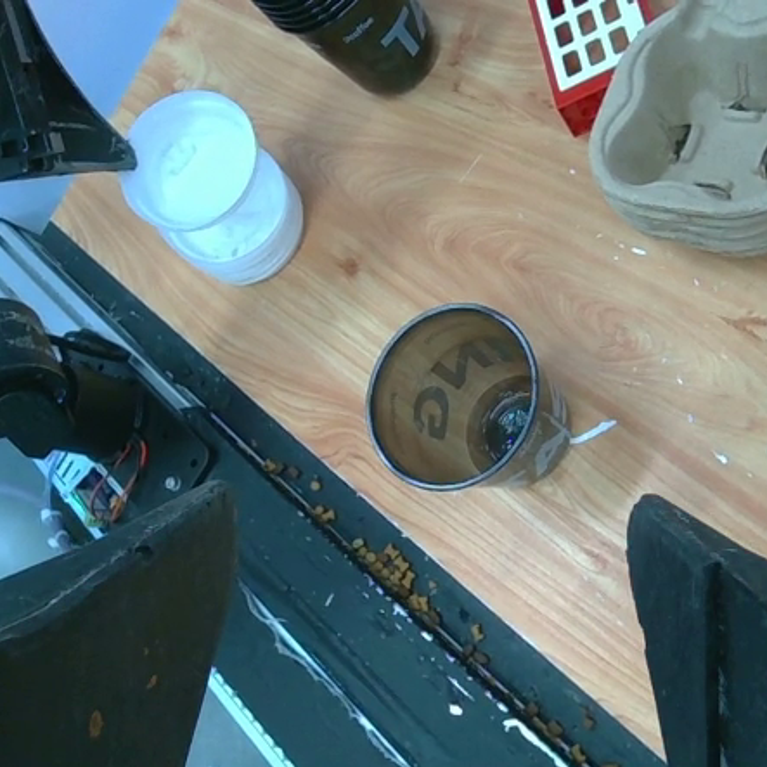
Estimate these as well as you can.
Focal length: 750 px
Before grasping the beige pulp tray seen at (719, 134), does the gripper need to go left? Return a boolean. false
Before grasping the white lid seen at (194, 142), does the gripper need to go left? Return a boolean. true
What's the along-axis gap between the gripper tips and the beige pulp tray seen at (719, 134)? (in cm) 26.0 cm.
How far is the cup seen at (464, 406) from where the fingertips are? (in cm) Approximately 26.0 cm.
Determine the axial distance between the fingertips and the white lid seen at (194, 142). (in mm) Still 340 mm.
